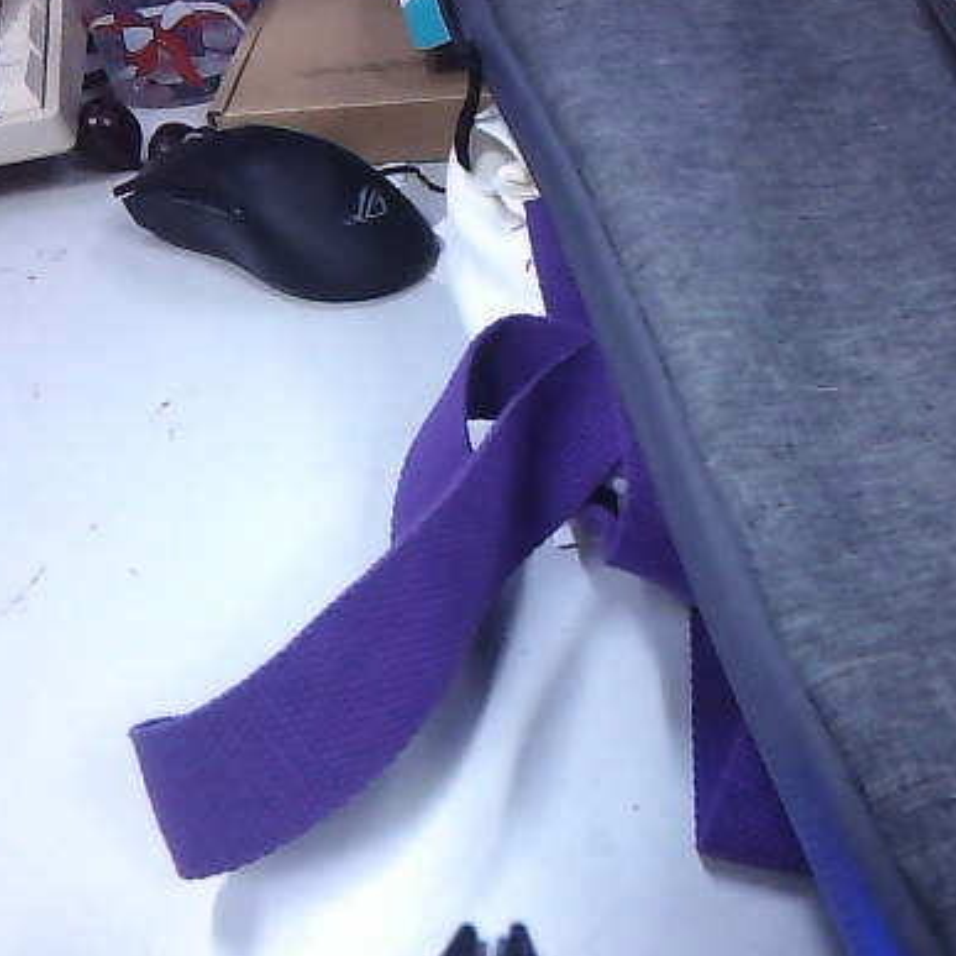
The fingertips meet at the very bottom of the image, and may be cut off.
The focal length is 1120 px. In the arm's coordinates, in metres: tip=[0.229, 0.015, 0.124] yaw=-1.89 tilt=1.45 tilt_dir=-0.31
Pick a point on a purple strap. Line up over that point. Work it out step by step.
Purple strap: pixel (406, 623)
Going straight down, the gripper lands: below the picture
Error right in the picture ≈ -0.038 m
Error up in the picture ≈ 0.113 m
Picture right, in the arm's axes = (cos(yaw), sin(yaw)) = (cos(-1.89), sin(-1.89)) = (-0.314, -0.949)
Picture up, in the arm's axes = (-sin(yaw), cos(yaw)) = (0.949, -0.314)
Move = error right × picture right + error up × picture up = -0.038 × (-0.314, -0.949) + 0.113 × (0.949, -0.314) = (0.119, 0.001) m
Target = tip + move = (0.229, 0.015) + (0.119, 0.001) = (0.348, 0.016) m
Length of the move = √(0.119² + 0.001²) = 0.119 m
Lined up to begin with (within 0.02 m)? 0.119 ≥ 0.02, so no
